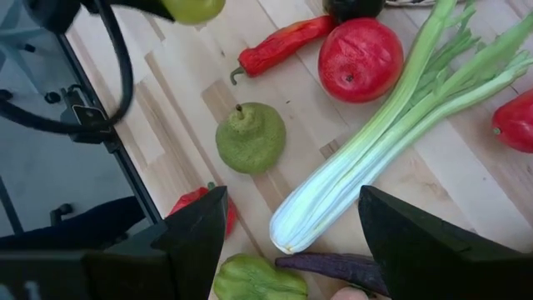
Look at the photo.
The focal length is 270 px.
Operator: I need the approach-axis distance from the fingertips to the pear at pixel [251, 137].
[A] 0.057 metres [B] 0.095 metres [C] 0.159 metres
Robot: C
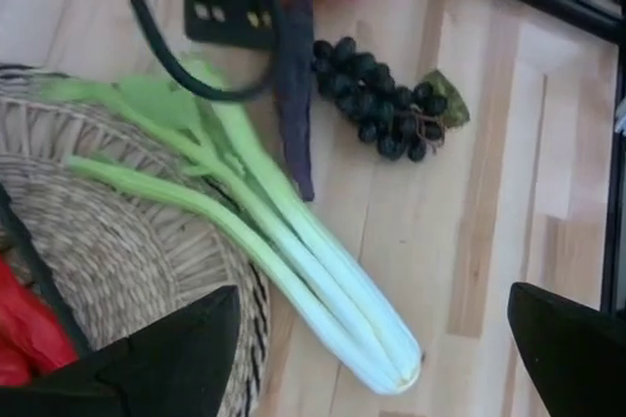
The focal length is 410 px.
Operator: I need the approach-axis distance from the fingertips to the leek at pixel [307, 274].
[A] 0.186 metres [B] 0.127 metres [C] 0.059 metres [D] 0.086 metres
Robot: A
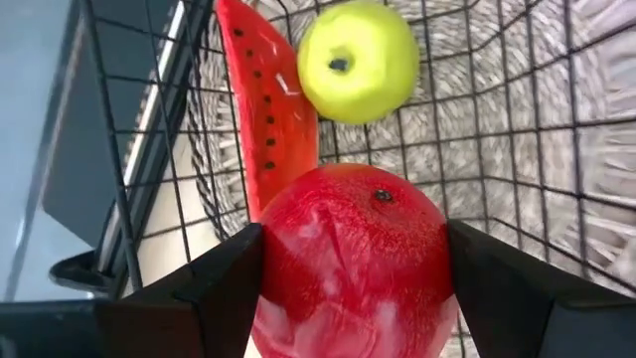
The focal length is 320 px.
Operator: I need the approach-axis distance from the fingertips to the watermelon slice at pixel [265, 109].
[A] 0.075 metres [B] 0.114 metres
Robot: B
